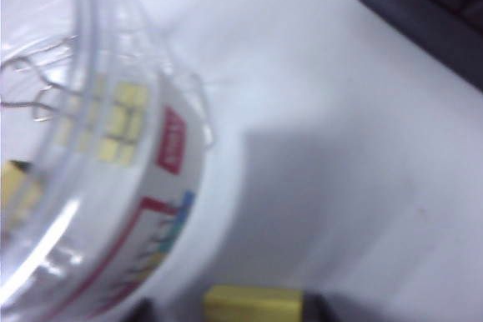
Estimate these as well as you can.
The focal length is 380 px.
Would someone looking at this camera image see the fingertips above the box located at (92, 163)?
No.

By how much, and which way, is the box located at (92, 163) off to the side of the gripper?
About 2 cm left, I think.

